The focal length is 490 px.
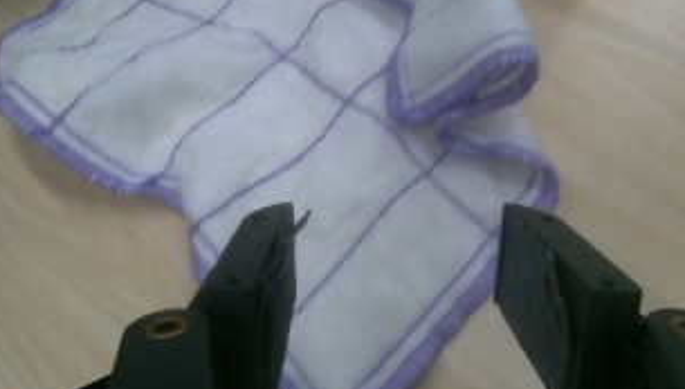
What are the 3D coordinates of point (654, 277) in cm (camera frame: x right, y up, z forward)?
(10.4, -2.8, 15.8)

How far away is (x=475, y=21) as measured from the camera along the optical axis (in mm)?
172

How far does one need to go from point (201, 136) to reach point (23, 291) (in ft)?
0.284

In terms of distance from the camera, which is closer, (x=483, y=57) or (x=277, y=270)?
(x=277, y=270)

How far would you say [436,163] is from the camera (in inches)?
7.35

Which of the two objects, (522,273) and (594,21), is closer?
(522,273)

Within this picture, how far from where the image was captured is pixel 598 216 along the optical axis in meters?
0.170

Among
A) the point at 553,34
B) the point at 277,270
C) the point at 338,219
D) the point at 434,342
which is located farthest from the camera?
the point at 553,34

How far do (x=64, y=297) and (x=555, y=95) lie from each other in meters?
0.203

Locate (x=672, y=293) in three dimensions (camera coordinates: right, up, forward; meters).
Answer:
(0.108, -0.032, 0.155)

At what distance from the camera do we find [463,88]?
0.173 m

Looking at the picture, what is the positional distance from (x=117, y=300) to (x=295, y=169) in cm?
7.9

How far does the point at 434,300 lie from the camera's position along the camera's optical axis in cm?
16.2

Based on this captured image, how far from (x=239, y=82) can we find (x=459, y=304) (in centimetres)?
13.1

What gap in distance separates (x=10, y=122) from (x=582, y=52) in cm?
24.9

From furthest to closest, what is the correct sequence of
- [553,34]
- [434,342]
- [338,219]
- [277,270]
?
[553,34] → [338,219] → [434,342] → [277,270]

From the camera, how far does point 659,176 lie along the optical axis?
0.175 meters

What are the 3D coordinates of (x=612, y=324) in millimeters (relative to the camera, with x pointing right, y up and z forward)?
(39, -19, 68)

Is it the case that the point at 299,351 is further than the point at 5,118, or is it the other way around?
the point at 5,118

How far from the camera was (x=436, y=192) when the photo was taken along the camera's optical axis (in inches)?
7.12

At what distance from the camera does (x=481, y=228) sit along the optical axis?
6.80 inches

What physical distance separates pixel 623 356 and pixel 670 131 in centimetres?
15.1

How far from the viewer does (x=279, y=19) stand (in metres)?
0.230
